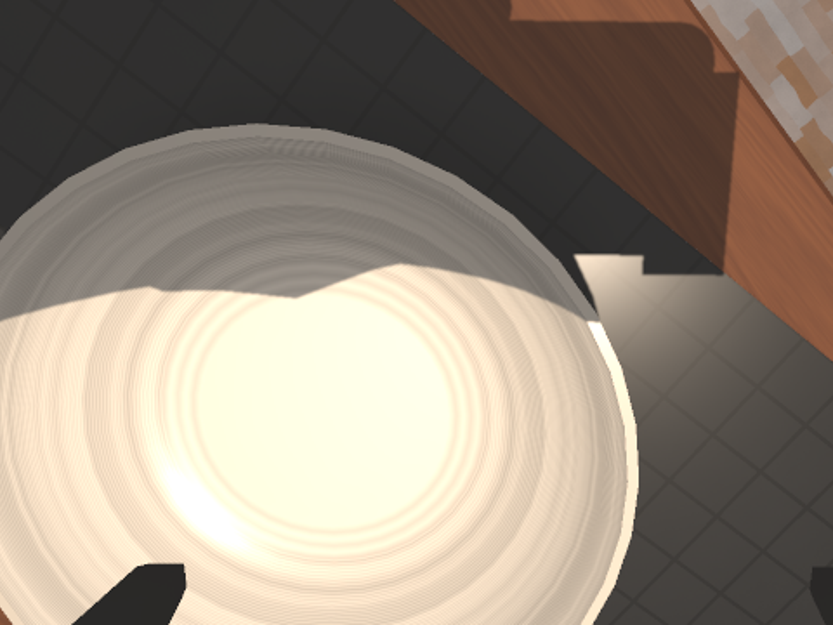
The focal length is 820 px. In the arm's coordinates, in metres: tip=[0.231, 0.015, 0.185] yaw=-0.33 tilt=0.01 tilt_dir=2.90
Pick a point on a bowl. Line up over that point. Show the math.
Bowl: at (287, 394)
Spot straight below the gripper: (505, 334)
Offset right in the picture ≈ -0.071 m
Offset up in the picture ≈ -0.025 m
Picture right, in the arm's axes = (cos(yaw), sin(yaw)) = (cos(-0.33), sin(-0.33)) = (0.946, -0.324)
Picture up, in the arm's axes = (-sin(yaw), cos(yaw)) = (0.324, 0.946)
Move = offset right * picture right + offset up * picture up = -0.071 * (0.946, -0.324) + (-0.025) * (0.324, 0.946) = (-0.075, -0.001) m
New position = tip + move = (0.231, 0.015) + (-0.075, -0.001) = (0.156, 0.014) m
Length of the move = sqrt((-0.075)^2 + (-0.001)^2) = 0.075 m
Lined up to begin with (within 0.02 m)? 0.075 >= 0.02, so no
